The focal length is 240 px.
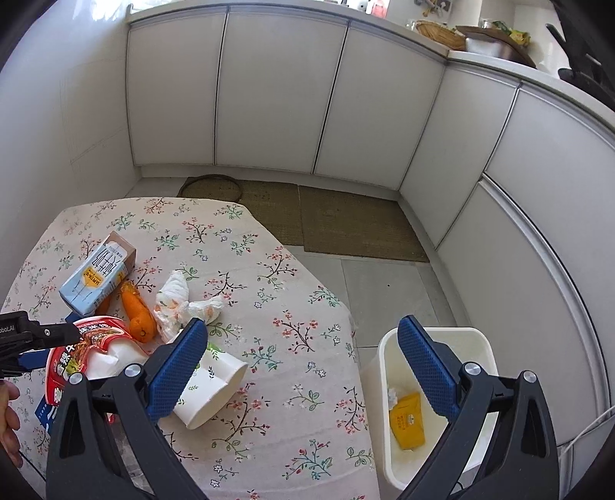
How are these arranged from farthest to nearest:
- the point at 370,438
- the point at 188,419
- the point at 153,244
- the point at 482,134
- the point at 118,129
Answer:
the point at 118,129 > the point at 482,134 > the point at 153,244 > the point at 370,438 > the point at 188,419

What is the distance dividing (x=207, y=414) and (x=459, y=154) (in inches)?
34.15

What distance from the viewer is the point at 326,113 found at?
2.424 feet

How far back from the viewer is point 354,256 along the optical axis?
0.761 metres

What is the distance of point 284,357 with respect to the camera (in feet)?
0.794

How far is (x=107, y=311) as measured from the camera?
0.732 feet

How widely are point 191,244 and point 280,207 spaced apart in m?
0.576

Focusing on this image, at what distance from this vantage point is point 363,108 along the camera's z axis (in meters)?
0.722

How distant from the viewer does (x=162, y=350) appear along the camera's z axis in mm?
77

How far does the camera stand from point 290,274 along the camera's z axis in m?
0.336

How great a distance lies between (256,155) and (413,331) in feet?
2.928

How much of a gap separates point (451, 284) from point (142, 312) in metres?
0.807

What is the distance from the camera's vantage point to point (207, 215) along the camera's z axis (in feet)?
1.220

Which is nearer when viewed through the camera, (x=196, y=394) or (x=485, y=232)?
(x=196, y=394)

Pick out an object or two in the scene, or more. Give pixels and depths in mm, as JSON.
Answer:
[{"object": "white trash bin", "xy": [434, 436], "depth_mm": 310}, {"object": "floral tablecloth", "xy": [269, 308], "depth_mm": 282}, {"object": "orange wrapper", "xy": [137, 312], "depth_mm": 212}, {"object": "yellow packet", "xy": [408, 419], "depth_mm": 380}, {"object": "tipped white paper cup", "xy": [211, 396], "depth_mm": 163}]

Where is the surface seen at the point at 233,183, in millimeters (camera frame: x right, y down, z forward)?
(-289, -296, 929)

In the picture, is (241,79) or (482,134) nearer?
(482,134)

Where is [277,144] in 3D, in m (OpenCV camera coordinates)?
(-0.095, -0.415, 0.822)
